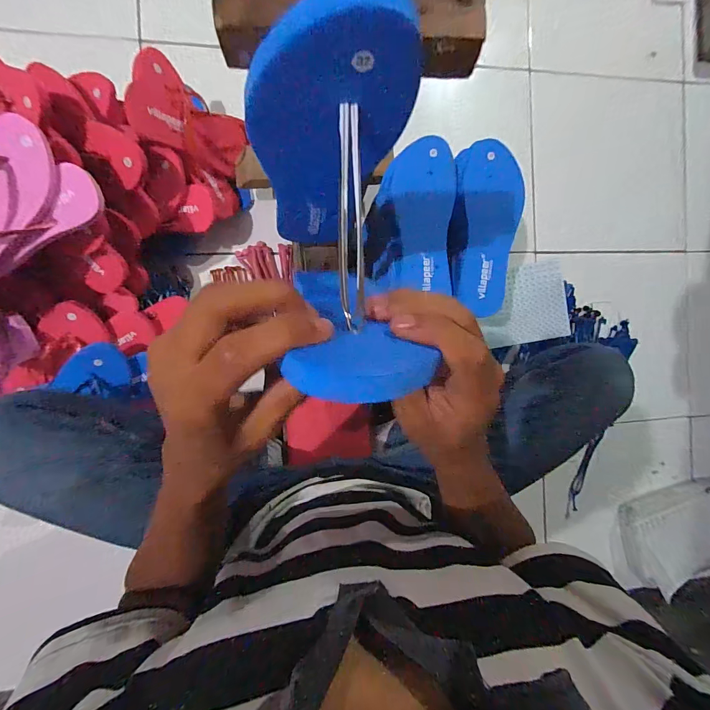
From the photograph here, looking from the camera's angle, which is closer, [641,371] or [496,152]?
[496,152]

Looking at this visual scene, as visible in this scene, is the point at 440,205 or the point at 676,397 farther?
the point at 676,397

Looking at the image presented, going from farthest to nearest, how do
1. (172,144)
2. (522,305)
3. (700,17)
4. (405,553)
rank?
1. (700,17)
2. (522,305)
3. (172,144)
4. (405,553)

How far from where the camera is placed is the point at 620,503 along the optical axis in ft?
2.70

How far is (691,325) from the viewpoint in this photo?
0.79 meters

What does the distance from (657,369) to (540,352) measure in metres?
0.37

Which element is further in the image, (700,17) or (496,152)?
(700,17)

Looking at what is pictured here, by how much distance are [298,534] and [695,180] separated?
1.15 m

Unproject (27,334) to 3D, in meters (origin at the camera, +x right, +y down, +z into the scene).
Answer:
(-0.474, -0.029, 0.512)

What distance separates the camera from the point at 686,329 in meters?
0.79

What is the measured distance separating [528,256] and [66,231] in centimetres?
77.4

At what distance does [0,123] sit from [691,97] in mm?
1268

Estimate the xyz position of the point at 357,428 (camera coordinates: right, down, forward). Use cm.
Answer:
(0.3, 7.2, 34.7)

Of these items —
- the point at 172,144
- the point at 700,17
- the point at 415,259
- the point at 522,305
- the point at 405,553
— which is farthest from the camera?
the point at 700,17

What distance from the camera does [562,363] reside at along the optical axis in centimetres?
68.7

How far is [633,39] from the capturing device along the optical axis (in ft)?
2.70

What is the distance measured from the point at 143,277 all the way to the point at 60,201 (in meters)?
0.17

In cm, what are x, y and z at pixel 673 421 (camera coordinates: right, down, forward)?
(74.2, 15.6, 82.6)

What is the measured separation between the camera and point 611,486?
83.0 centimetres

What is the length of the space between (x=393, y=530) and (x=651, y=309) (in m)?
0.87

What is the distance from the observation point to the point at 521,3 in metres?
0.77

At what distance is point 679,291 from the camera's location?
2.594ft

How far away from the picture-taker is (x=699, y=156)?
0.83 meters
